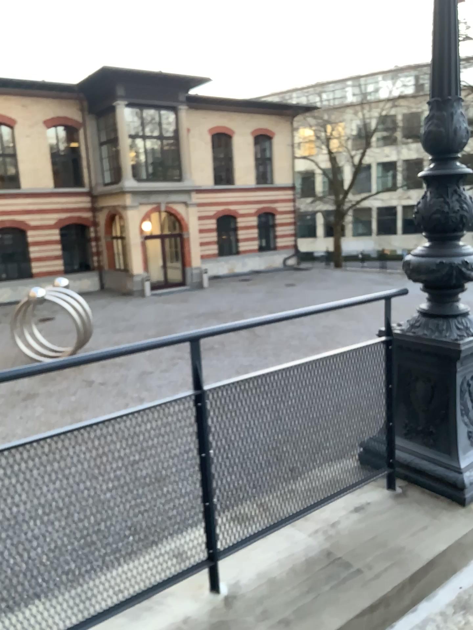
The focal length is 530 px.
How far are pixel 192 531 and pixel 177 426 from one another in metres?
0.42

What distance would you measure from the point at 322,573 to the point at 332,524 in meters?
0.33

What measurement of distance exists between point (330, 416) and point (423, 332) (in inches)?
26.4

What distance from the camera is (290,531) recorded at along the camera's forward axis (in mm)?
2326

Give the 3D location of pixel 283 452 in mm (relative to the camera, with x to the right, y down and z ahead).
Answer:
(197, 597, 2186)

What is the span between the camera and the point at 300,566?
2119mm

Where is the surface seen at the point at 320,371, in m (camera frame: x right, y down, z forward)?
(0.36, 0.27, 2.27)

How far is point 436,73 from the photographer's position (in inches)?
96.7

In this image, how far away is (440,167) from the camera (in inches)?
99.1

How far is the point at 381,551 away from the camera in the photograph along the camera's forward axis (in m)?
2.19

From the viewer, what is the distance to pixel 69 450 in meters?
1.62

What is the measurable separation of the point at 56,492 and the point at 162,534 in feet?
1.47

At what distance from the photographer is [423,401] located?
265 cm

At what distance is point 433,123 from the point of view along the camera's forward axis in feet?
8.15

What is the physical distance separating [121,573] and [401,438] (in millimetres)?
1561

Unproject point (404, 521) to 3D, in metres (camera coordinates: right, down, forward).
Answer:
(0.76, 0.96, 2.38)

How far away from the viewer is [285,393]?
216 centimetres

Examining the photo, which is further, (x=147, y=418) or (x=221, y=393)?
(x=221, y=393)

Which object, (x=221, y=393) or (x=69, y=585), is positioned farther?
(x=221, y=393)

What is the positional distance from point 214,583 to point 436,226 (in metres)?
1.86
